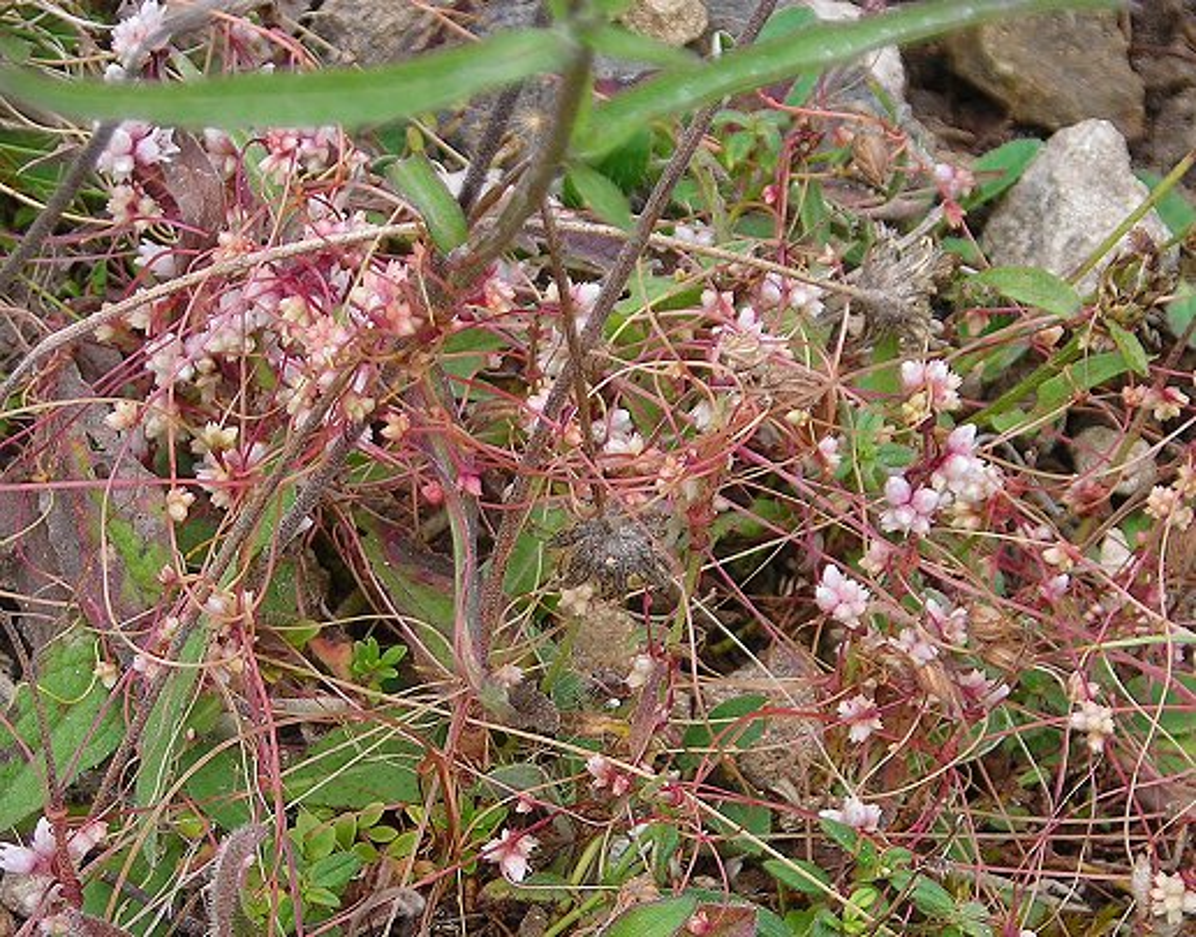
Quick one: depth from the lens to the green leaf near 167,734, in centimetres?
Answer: 29.4
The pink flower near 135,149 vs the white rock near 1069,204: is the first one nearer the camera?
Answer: yes
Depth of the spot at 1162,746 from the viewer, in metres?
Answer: 0.332
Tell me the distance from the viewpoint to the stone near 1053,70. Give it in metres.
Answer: 0.391
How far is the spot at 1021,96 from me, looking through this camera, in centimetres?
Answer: 39.0
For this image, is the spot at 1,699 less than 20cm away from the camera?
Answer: no
